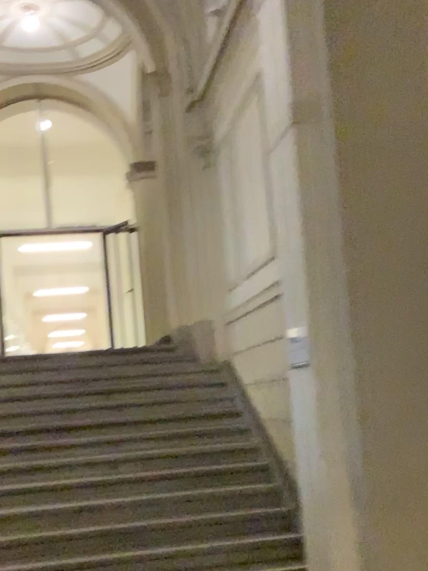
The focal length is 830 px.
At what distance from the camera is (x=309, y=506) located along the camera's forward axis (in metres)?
4.70

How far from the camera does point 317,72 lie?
4.83 metres

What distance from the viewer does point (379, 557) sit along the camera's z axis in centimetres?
439

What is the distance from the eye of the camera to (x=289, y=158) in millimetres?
4808

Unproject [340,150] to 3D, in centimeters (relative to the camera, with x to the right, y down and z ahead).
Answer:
(70, -74, 471)

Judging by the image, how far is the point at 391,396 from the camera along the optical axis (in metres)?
4.52

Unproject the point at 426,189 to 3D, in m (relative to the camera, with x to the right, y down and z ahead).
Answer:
(1.20, -0.53, 4.76)

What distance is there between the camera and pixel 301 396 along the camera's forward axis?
475 centimetres

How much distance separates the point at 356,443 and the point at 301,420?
405mm

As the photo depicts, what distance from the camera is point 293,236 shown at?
187 inches

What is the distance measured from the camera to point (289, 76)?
16.2 ft

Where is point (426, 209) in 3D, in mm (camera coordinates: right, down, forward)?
(1193, -423, 4738)

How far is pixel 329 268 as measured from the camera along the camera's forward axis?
463 cm
